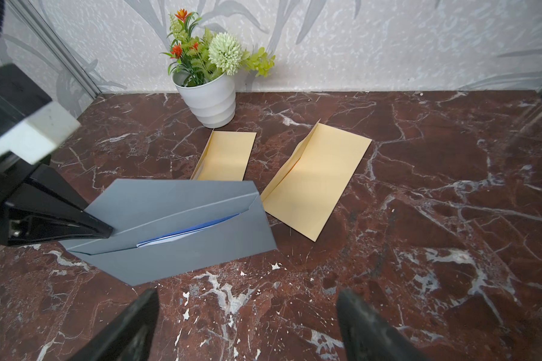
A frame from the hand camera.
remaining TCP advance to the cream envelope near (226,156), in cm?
34.7 centimeters.
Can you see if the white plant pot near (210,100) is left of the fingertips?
Yep.
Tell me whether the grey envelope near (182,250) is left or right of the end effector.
Left.
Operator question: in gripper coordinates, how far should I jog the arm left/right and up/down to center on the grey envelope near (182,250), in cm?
8.2 centimeters left, 9.8 centimeters down.
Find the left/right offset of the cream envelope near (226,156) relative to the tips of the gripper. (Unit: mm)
47 millimeters left.
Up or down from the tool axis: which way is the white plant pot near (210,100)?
Up.
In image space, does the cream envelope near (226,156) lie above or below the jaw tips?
Above.
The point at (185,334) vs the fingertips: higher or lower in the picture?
Lower.
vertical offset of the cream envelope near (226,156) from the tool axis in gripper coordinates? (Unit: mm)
61 millimeters down.
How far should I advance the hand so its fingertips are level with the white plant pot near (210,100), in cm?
37.8 centimeters.
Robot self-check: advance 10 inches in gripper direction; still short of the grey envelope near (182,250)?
Nope.
